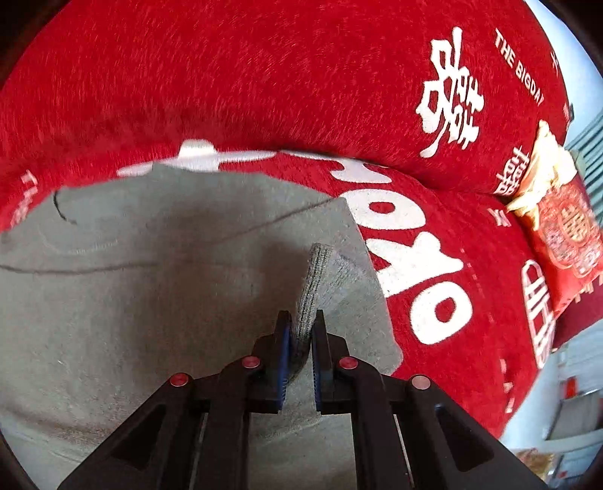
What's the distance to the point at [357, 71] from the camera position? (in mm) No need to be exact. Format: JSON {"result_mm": 156}
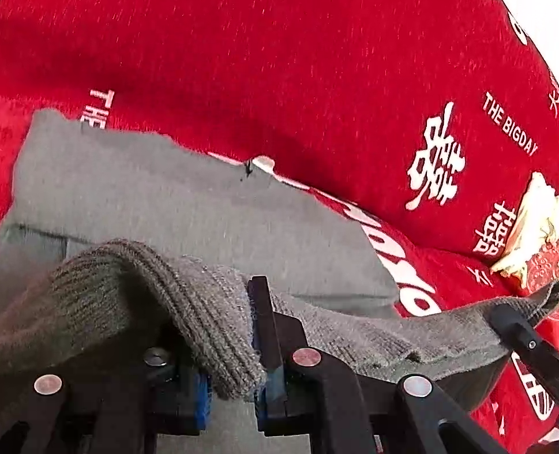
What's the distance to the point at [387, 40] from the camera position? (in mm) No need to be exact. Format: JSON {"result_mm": 470}
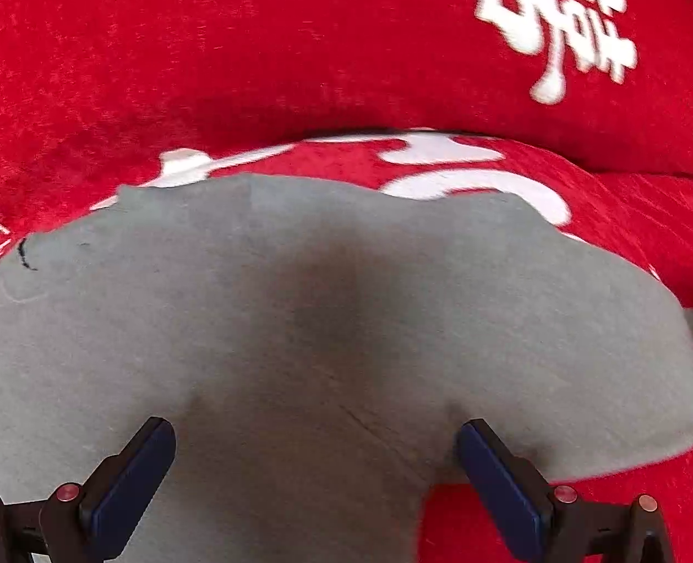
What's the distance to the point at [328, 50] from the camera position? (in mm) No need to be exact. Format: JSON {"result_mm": 170}
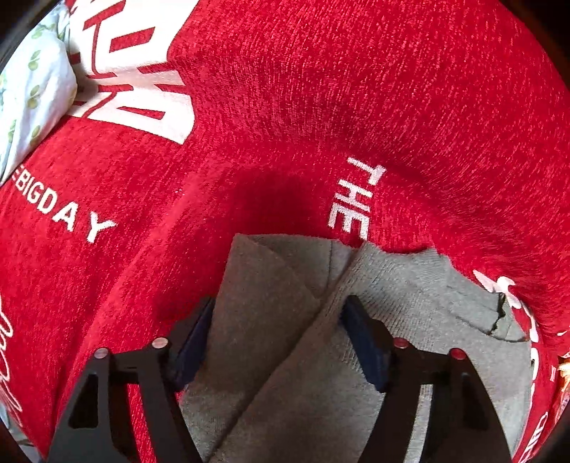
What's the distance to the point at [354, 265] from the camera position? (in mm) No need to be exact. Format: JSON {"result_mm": 127}
